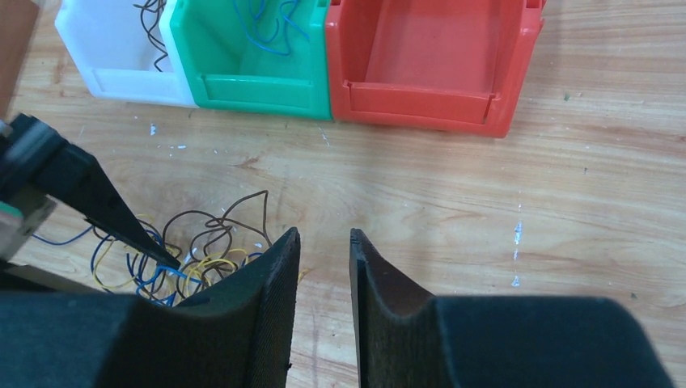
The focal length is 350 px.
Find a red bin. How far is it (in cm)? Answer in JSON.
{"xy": [429, 56], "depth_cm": 27.6}
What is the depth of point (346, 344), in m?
0.244
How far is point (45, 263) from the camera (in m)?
0.334
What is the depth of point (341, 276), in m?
0.257
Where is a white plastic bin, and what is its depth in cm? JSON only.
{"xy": [112, 52], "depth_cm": 32.7}
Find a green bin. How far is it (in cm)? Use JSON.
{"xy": [246, 77], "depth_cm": 26.4}
